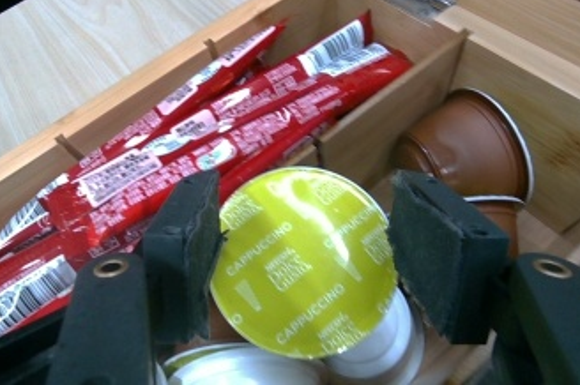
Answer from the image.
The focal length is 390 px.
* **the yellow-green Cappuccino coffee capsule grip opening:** 4.0 centimeters.
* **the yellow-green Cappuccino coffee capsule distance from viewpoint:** 8.4 centimeters.
